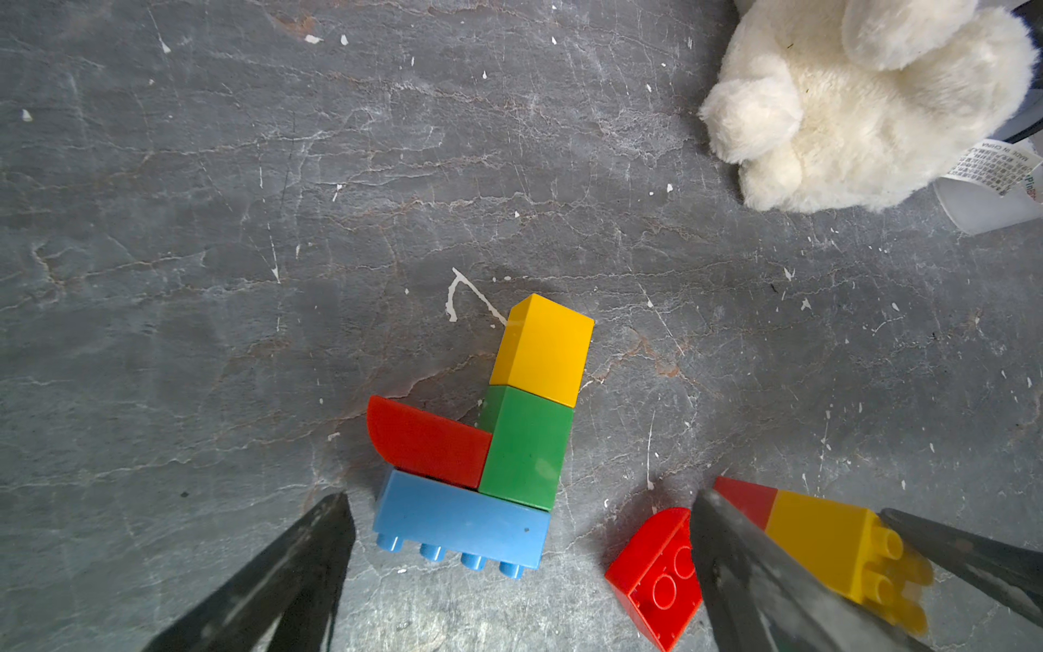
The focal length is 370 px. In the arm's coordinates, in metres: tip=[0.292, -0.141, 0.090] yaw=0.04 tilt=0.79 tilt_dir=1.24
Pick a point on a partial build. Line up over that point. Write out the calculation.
Partial build: pixel (508, 452)
Spot straight below the gripper: (479, 486)
Gap right in the picture ≈ 0.011 m
Gap up in the picture ≈ 0.011 m
Picture right, in the arm's axes = (cos(yaw), sin(yaw)) = (cos(0.04), sin(0.04)) = (0.999, 0.040)
Picture up, in the arm's axes = (-sin(yaw), cos(yaw)) = (-0.040, 0.999)
Move = gap right × picture right + gap up × picture up = 0.011 × (0.999, 0.040) + 0.011 × (-0.040, 0.999) = (0.011, 0.011) m
New position = tip + move = (0.292, -0.141) + (0.011, 0.011) = (0.303, -0.130) m
Length of the move = √(0.011² + 0.011²) = 0.016 m
Lined up to begin with (within 0.02 m)? 0.016 < 0.02, so yes
